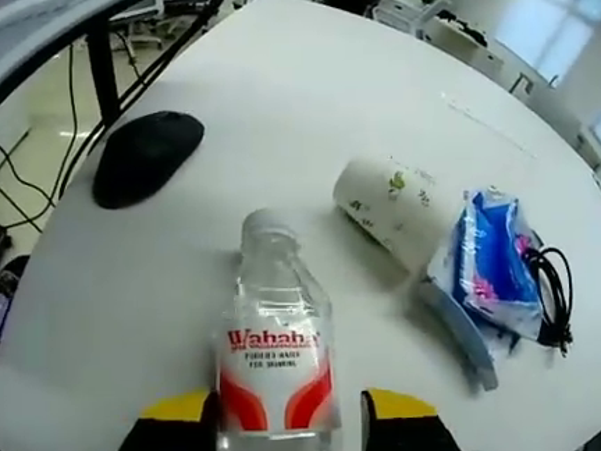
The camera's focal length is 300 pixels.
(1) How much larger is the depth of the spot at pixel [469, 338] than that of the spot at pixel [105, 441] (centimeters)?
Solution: 7.1 centimeters
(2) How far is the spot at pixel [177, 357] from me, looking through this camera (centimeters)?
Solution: 13.9 centimeters
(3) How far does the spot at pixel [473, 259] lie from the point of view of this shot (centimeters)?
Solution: 21.4 centimeters
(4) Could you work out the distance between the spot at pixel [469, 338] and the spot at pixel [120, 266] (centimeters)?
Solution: 23.9 centimeters
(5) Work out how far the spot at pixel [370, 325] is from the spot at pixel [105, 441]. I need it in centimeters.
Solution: 17.9 centimeters
